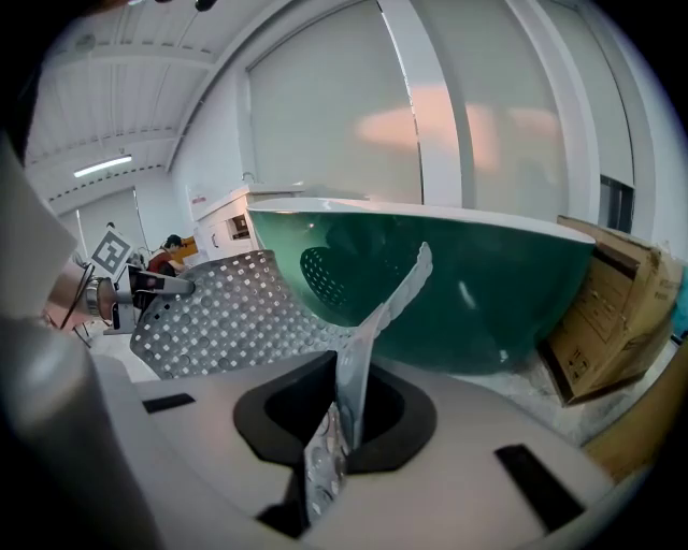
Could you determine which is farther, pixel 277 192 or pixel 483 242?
pixel 277 192

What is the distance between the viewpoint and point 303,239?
14.39 inches

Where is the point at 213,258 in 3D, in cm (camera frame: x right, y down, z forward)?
(-122.9, -13.0, 127.7)

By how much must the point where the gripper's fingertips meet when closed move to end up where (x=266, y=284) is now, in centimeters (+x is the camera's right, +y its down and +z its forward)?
(-17.3, -2.6, 24.5)

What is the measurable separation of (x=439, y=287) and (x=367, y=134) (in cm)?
113.0

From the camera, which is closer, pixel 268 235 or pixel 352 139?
pixel 268 235

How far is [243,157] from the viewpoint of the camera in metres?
1.293

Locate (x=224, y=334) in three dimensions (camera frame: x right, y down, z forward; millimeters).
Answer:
(-237, 123, 265)

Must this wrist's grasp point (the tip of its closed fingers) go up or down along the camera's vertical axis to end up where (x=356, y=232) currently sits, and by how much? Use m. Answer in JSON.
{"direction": "up", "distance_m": 0.130}

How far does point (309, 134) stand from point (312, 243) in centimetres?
127.5

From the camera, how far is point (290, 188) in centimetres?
100.8

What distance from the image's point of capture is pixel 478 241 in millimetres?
236

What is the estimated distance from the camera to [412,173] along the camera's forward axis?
2.911 ft

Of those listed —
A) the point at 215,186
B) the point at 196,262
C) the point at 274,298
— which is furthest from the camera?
the point at 196,262

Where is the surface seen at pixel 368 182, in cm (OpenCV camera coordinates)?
(16.3, -62.4, 103.2)

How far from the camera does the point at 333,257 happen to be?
35.3cm

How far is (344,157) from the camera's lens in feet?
3.385

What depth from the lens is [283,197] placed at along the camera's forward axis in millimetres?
984

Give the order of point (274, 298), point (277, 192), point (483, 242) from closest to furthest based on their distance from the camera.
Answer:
point (483, 242) < point (274, 298) < point (277, 192)

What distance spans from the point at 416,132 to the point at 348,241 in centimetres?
100.9

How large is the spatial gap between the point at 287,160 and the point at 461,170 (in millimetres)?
1343

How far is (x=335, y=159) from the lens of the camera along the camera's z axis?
1064 mm

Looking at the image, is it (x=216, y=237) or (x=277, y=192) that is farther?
(x=216, y=237)

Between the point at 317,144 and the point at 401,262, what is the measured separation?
50.72 inches

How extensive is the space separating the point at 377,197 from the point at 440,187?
420 millimetres

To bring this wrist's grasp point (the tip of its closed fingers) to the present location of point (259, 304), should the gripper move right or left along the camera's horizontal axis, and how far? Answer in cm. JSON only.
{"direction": "left", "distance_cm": 18.0}

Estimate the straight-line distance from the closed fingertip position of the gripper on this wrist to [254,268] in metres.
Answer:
0.308
